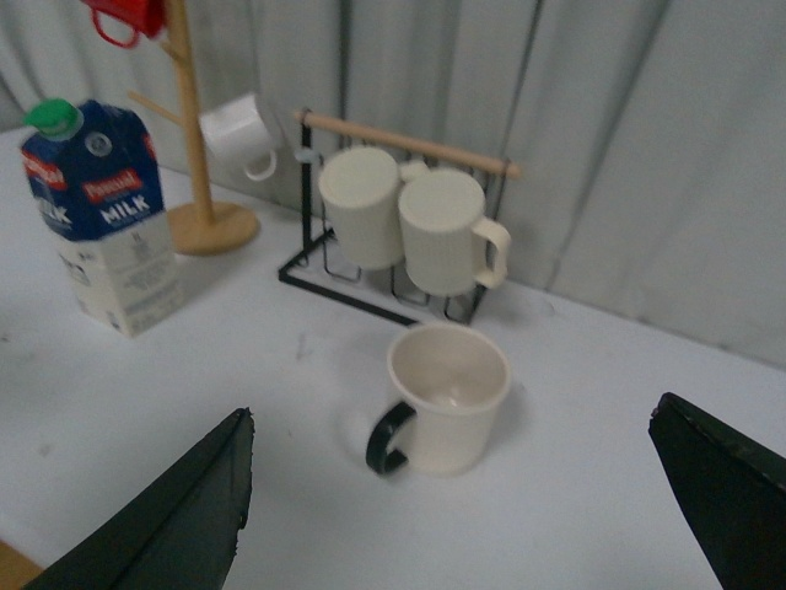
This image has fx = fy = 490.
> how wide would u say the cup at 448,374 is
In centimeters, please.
About 7.4 centimeters
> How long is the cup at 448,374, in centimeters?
About 12.0 centimeters
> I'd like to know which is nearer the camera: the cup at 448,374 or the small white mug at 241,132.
The cup
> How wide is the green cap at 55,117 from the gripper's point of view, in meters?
About 0.031 meters
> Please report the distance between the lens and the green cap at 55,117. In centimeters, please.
About 35.4 centimeters
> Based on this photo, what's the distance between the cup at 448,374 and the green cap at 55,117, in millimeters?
About 364 millimeters
